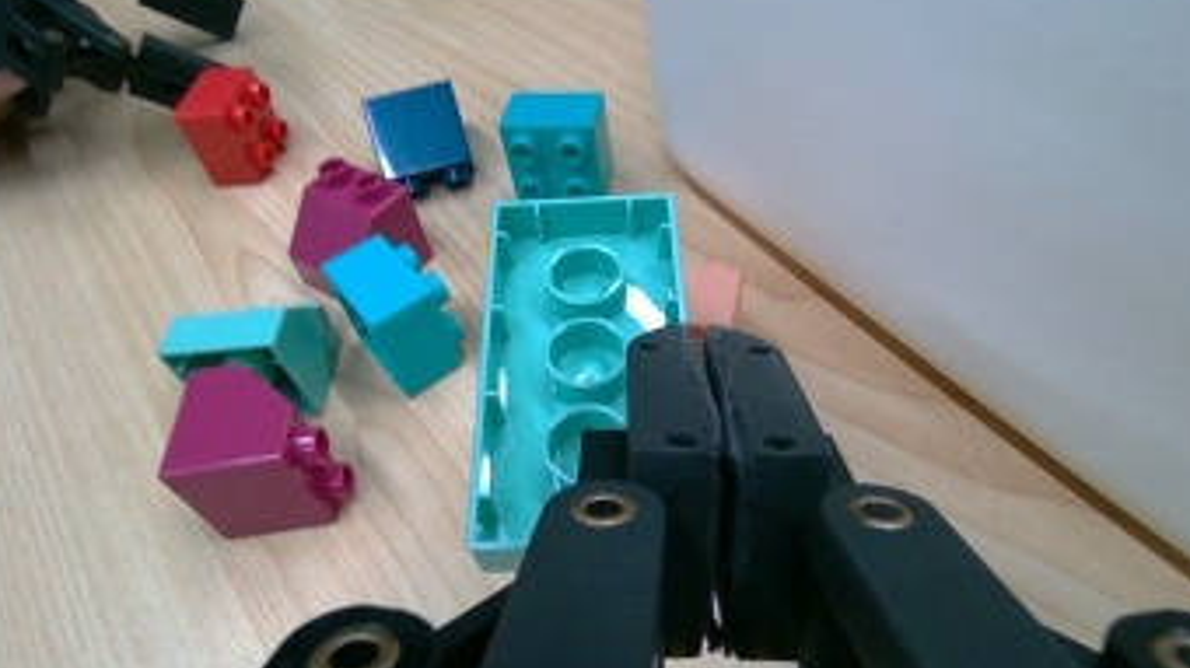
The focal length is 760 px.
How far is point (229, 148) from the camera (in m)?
0.277
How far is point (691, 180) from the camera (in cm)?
26.6
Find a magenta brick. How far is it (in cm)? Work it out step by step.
Pixel: (253, 470)
Endpoints: (183, 405), (321, 524)
Apparent size = sqrt((321 - 183)**2 + (524 - 405)**2) = 182 px
Actual size ~ 4.3 cm
Depth = focal length * actual size / apparent size = 760 * 4.3 / 182 = 18.0 cm
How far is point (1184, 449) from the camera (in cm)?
14.2
